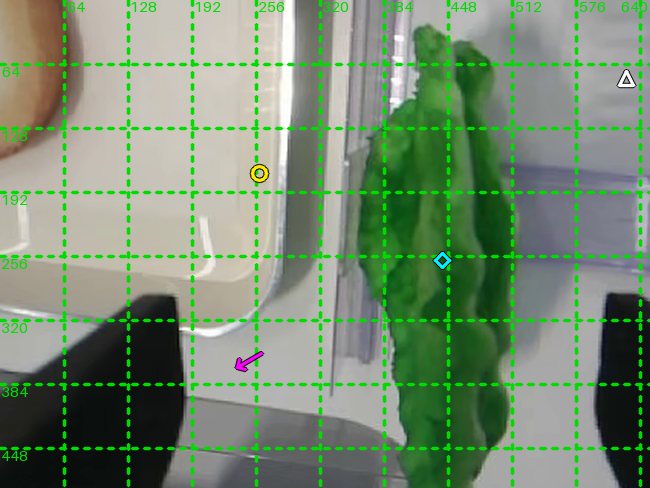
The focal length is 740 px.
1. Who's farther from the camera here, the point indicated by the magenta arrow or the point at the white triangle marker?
the point indicated by the magenta arrow
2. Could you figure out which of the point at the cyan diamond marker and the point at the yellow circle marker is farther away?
the point at the yellow circle marker
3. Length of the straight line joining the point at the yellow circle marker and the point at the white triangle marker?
5.1 inches
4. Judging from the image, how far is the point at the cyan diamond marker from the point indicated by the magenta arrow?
6.9 inches
